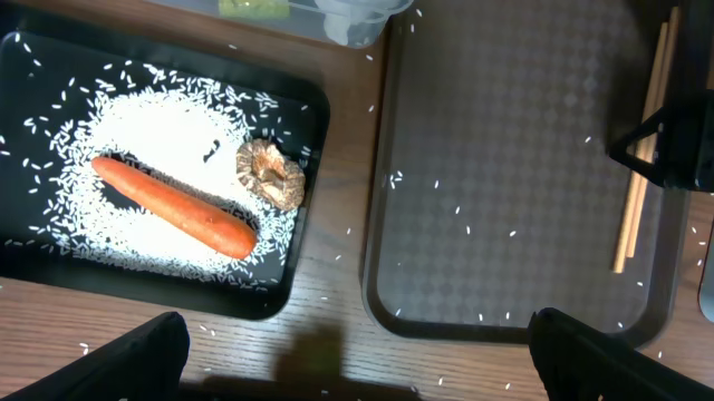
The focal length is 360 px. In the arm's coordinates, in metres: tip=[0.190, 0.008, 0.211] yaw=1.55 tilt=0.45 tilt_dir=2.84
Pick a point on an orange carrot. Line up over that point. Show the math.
Orange carrot: at (194, 216)
Spot straight below the gripper: (325, 232)
Offset right in the image ≈ -0.100 m
Offset up in the image ≈ 0.015 m
Image right, in the arm's axes = (cos(yaw), sin(yaw)) = (cos(1.55), sin(1.55)) = (0.021, 1.000)
Image up, in the arm's axes = (-sin(yaw), cos(yaw)) = (-1.000, 0.021)
Move = offset right × image right + offset up × image up = -0.100 × (0.021, 1.000) + 0.015 × (-1.000, 0.021) = (-0.017, -0.100) m
Goal = tip + move = (0.190, 0.008) + (-0.017, -0.100) = (0.173, -0.092) m
Length of the move = √((-0.017)² + (-0.100)²) = 0.101 m
Lined up to begin with (within 0.02 m)? 0.101 ≥ 0.02, so no
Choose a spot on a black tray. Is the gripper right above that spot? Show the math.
Black tray: at (78, 46)
Spot straight below the gripper: (325, 232)
Offset right in the image ≈ -0.195 m
Offset up in the image ≈ 0.148 m
Image right, in the arm's axes = (cos(yaw), sin(yaw)) = (cos(1.55), sin(1.55)) = (0.021, 1.000)
Image up, in the arm's axes = (-sin(yaw), cos(yaw)) = (-1.000, 0.021)
Move = offset right × image right + offset up × image up = -0.195 × (0.021, 1.000) + 0.148 × (-1.000, 0.021) = (-0.152, -0.192) m
Goal = tip + move = (0.190, 0.008) + (-0.152, -0.192) = (0.038, -0.184) m
Length of the move = √((-0.152)² + (-0.192)²) = 0.245 m
Lined up (within 0.02 m)? 0.245 ≥ 0.02, so no
